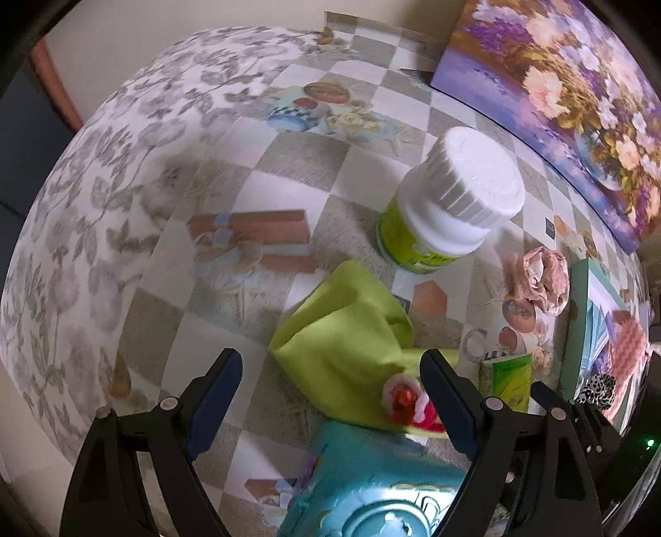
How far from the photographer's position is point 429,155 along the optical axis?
3.89 inches

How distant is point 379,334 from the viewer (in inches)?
5.60

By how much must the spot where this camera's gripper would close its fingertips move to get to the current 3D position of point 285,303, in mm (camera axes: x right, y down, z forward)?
(-29, -21, 35)

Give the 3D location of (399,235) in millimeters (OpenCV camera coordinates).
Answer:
(40, -28, 139)

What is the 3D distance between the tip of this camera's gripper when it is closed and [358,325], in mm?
26

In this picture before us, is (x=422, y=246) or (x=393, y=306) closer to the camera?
(x=422, y=246)

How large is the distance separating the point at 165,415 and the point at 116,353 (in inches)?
5.44

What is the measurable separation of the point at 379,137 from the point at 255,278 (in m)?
0.171

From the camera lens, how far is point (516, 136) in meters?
0.246

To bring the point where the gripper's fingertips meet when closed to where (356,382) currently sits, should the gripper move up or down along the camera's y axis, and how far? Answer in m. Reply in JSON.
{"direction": "down", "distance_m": 0.025}

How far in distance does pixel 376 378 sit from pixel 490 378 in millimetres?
106

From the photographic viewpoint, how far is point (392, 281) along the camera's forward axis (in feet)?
0.581

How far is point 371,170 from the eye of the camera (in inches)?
7.76

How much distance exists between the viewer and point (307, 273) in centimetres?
17.1

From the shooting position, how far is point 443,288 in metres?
0.180

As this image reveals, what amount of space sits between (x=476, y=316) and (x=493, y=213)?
119 millimetres

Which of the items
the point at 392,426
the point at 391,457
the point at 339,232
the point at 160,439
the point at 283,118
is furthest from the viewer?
the point at 283,118

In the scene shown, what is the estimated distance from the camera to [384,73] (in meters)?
0.242

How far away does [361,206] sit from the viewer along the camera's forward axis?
7.39 inches

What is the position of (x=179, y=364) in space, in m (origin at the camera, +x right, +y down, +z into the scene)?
(-0.104, 0.056, 0.147)

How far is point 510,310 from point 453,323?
68 millimetres

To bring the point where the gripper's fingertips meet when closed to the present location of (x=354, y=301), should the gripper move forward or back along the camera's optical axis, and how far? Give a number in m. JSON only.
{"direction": "forward", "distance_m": 0.030}

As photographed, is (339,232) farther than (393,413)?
Yes

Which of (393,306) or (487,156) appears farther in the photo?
(393,306)

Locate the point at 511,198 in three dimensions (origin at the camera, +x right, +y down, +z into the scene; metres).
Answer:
(0.080, -0.037, 0.085)

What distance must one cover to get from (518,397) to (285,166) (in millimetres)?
260

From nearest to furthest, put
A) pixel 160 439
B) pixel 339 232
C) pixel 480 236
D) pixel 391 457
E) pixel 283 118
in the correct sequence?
pixel 160 439 → pixel 391 457 → pixel 480 236 → pixel 339 232 → pixel 283 118
